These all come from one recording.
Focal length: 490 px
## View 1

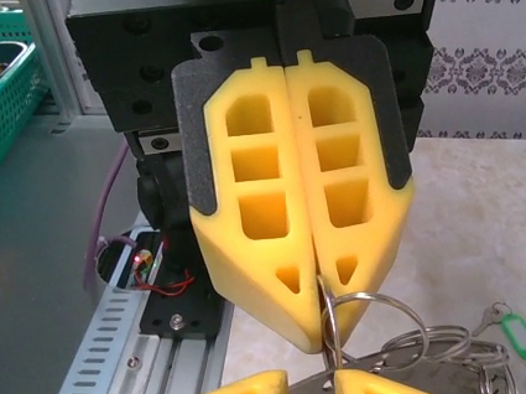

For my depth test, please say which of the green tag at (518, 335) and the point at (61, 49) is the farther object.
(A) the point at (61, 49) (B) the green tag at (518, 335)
(A)
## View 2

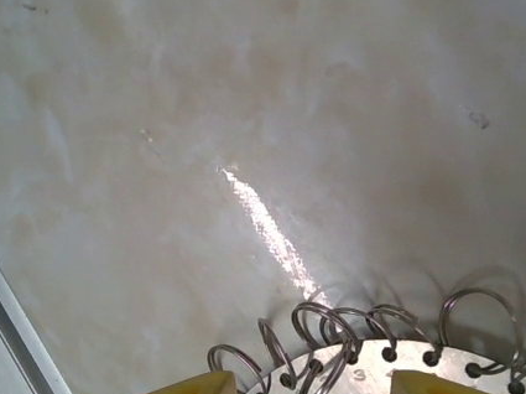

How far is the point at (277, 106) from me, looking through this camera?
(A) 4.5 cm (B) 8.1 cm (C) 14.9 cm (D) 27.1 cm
(C)
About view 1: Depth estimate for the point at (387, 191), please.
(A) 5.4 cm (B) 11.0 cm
(B)
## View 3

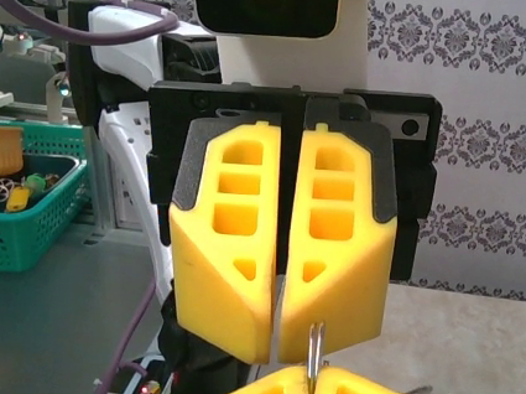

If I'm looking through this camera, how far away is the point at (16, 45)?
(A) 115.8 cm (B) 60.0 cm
(A)
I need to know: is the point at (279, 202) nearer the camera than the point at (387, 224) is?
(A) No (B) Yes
(A)
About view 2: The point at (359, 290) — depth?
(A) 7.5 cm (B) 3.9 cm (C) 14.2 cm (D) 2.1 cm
(C)
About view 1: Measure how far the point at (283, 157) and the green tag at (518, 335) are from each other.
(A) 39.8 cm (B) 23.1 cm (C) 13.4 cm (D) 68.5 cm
(A)
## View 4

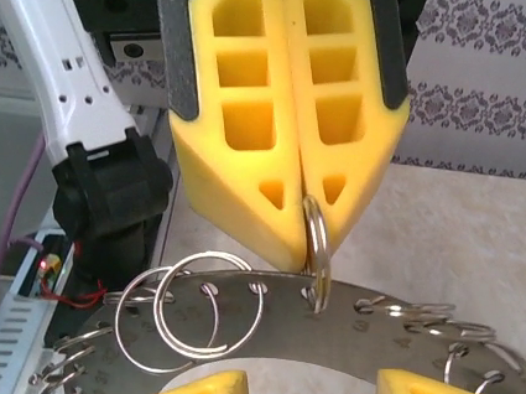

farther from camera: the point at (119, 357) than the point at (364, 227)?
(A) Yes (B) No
(B)
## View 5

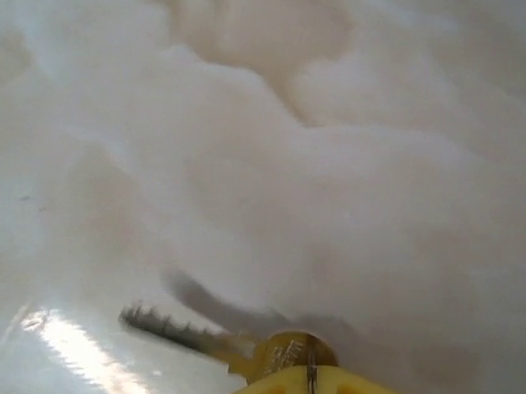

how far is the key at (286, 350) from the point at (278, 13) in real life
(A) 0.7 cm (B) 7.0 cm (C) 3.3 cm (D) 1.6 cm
(B)
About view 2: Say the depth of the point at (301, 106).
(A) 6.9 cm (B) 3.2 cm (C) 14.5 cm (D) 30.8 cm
(C)
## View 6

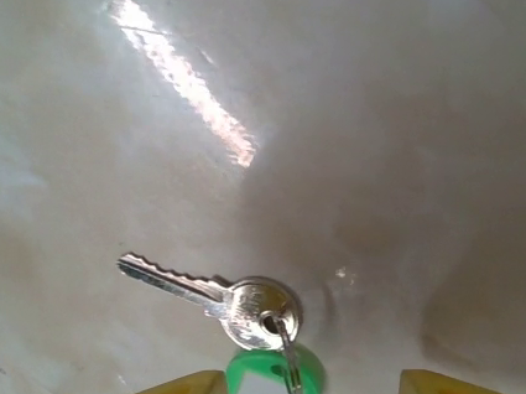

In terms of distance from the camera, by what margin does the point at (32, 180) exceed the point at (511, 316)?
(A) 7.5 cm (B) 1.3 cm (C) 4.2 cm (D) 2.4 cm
(D)
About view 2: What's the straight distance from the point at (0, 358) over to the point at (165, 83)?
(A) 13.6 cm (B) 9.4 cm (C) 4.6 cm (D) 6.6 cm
(A)
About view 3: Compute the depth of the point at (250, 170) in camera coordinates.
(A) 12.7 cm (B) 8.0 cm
(A)
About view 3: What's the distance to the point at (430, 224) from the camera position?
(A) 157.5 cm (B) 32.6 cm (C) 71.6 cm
(C)
